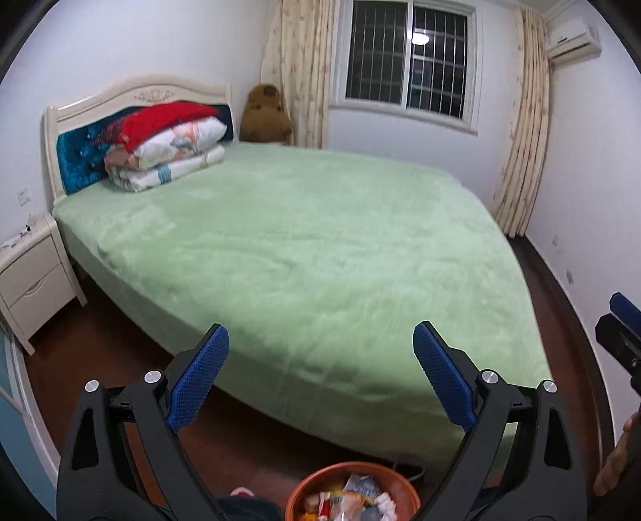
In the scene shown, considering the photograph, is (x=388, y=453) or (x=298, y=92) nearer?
(x=388, y=453)

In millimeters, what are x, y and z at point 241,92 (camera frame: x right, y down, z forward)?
(-846, -1742, 2019)

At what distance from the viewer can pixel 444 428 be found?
252 millimetres

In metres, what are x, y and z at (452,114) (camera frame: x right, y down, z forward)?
(1.378, -1.553, 2.007)

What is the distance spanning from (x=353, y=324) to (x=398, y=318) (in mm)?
68

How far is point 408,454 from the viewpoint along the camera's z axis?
302 millimetres

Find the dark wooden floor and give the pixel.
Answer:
(88, 360)

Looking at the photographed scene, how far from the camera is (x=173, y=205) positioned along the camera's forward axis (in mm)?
722

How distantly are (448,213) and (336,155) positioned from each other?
108.4cm

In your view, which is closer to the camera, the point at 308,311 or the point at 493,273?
the point at 308,311

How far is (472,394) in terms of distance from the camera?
65mm

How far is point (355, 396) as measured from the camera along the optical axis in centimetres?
28.3

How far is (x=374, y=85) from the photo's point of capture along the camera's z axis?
7.078ft

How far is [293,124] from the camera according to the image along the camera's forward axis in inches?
92.54

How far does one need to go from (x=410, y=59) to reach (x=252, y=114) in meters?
1.778

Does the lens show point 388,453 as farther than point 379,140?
No

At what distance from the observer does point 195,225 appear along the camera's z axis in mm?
580

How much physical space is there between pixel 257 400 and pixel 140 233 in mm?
519
